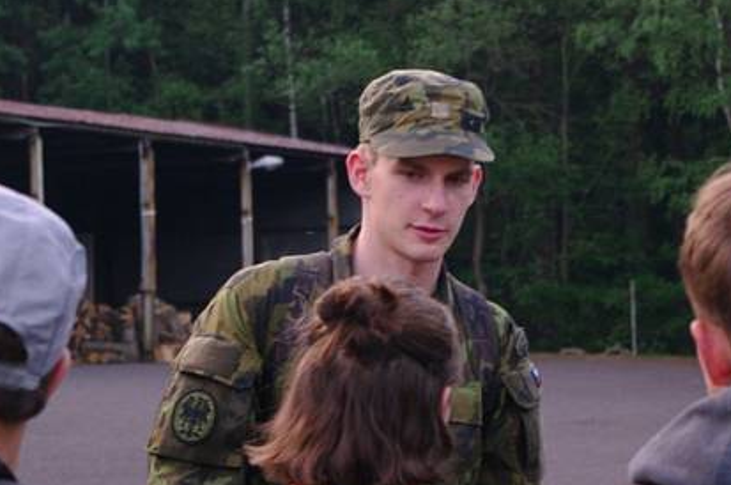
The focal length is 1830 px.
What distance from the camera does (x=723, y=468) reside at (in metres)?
2.25

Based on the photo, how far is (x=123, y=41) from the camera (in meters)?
58.8

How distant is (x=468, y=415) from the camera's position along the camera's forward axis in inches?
163

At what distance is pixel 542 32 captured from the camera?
5035 centimetres

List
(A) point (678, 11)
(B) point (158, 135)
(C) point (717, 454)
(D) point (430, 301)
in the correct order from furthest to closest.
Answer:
1. (A) point (678, 11)
2. (B) point (158, 135)
3. (D) point (430, 301)
4. (C) point (717, 454)

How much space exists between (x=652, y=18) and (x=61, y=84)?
22726 millimetres

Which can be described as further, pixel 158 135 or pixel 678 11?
pixel 678 11

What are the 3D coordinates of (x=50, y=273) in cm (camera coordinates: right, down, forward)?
(-41, 4, 241)

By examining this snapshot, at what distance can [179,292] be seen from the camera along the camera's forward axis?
43.4 m

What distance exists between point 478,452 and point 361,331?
1.13 meters

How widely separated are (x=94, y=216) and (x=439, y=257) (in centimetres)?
4210

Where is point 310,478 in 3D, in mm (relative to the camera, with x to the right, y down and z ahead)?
(-92, 395, 3071)

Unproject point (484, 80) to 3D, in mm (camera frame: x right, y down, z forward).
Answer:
(3267, -4464, 50327)

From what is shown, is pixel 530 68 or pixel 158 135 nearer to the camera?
pixel 158 135

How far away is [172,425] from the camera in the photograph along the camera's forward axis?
3.98m

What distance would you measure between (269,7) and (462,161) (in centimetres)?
5238

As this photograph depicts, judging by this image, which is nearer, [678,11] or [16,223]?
[16,223]

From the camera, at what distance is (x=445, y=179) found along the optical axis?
14.3 feet

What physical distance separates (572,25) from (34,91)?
22.0 meters

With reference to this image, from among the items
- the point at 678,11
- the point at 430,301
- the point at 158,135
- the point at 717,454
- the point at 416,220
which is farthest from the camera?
the point at 678,11

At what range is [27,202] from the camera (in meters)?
2.47

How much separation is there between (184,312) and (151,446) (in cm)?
3617

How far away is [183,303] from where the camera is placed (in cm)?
4317
